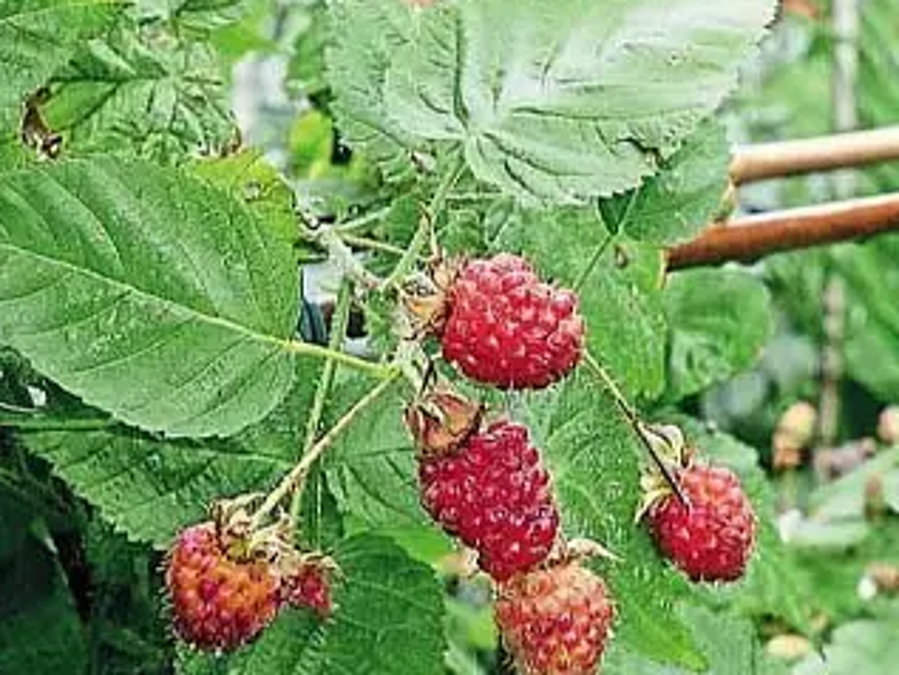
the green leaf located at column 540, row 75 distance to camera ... 52.9 cm.
